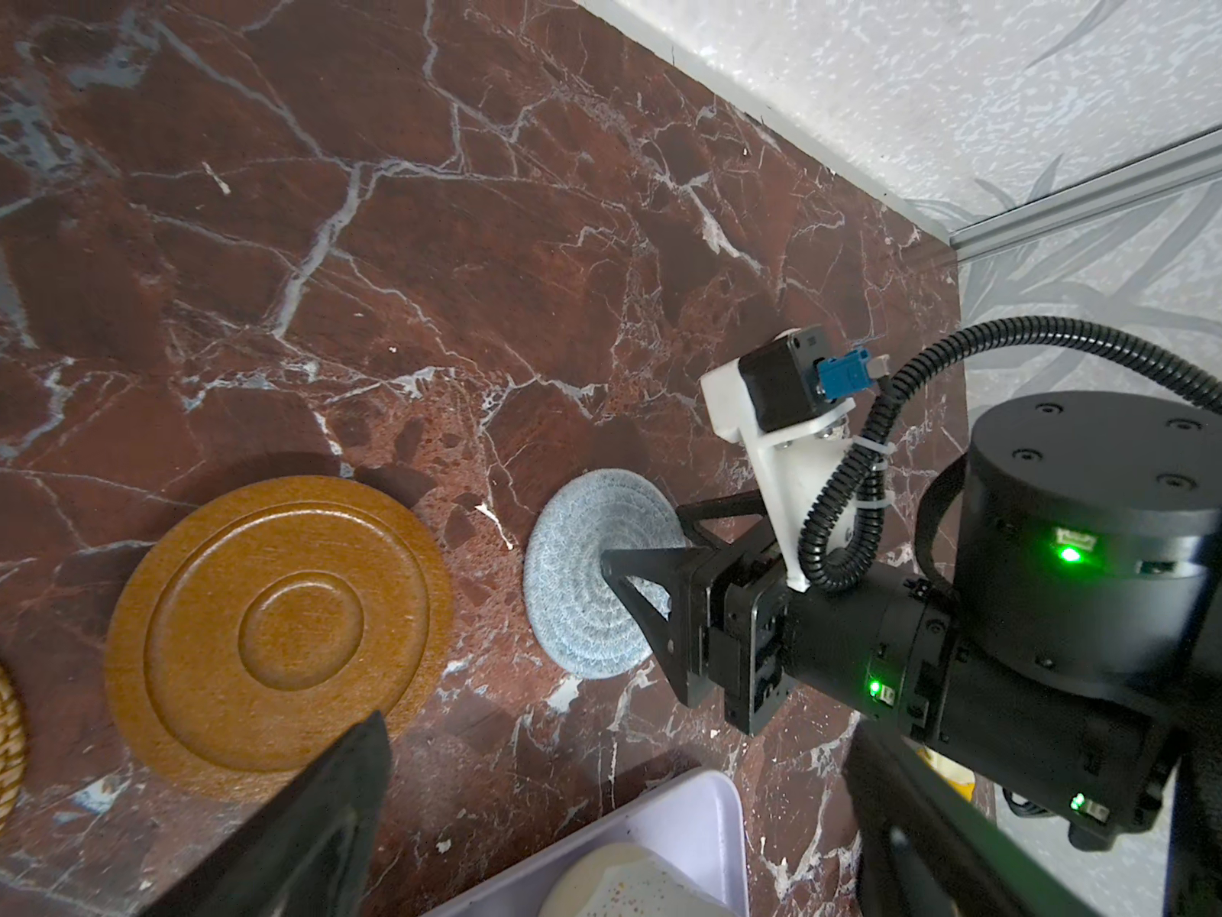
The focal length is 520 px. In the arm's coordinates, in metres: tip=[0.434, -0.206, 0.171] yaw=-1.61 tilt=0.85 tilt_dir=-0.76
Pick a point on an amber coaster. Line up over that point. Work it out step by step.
Amber coaster: pixel (278, 627)
Spot straight below the gripper: (393, 632)
Offset right in the image ≈ -0.040 m
Offset up in the image ≈ 0.005 m
Image right, in the arm's axes = (cos(yaw), sin(yaw)) = (cos(-1.61), sin(-1.61)) = (-0.039, -0.999)
Image up, in the arm's axes = (-sin(yaw), cos(yaw)) = (0.999, -0.039)
Move = offset right * image right + offset up * image up = -0.040 * (-0.039, -0.999) + 0.005 * (0.999, -0.039) = (0.007, 0.040) m
Goal = tip + move = (0.434, -0.206) + (0.007, 0.040) = (0.441, -0.166) m
Length of the move = sqrt(0.007^2 + 0.040^2) = 0.041 m
Lined up before moving (within 0.02 m)? 0.041 >= 0.02, so no
